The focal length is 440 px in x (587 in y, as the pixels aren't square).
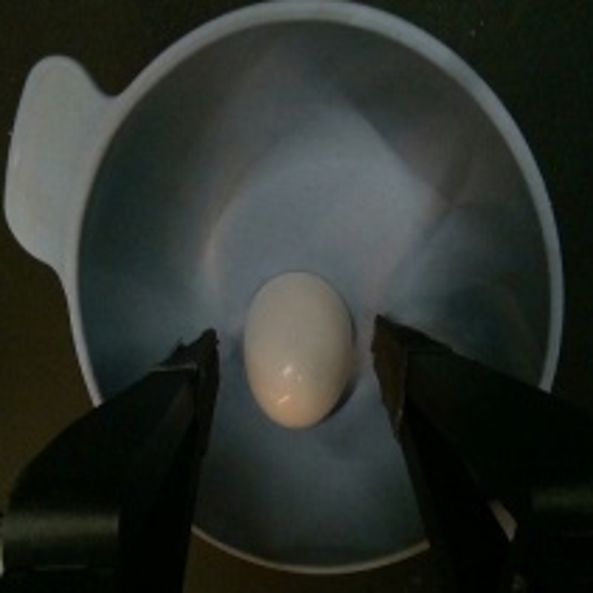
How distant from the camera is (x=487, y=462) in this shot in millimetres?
84

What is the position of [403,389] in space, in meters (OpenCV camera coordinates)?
(0.030, 0.019, 0.124)

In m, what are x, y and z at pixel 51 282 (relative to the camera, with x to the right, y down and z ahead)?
(-0.095, -0.004, 0.166)

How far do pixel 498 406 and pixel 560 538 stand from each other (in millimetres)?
22

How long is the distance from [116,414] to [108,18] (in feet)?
0.32

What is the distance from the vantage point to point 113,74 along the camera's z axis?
0.457ft

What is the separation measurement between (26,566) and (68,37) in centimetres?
12.1

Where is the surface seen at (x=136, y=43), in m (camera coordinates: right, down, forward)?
(-0.051, -0.060, 0.136)

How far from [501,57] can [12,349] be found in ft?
0.65

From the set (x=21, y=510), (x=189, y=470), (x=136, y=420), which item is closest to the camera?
(x=21, y=510)

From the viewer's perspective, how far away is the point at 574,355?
0.15 m

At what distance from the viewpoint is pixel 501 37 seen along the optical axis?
12.7 centimetres

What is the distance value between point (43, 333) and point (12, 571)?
12.2 cm

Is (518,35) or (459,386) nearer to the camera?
(459,386)

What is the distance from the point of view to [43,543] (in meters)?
0.07

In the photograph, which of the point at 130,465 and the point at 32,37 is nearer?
the point at 130,465

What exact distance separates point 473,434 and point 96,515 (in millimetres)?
70

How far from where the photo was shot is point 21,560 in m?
0.07

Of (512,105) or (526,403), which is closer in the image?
(526,403)

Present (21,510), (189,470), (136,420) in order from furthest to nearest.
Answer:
(189,470), (136,420), (21,510)

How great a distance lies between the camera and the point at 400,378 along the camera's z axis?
0.12 meters

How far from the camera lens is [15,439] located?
194mm

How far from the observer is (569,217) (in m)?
0.14
